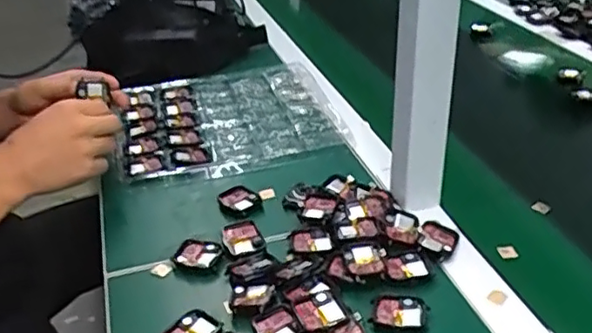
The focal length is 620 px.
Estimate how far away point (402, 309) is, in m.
0.514
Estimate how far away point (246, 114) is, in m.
0.817
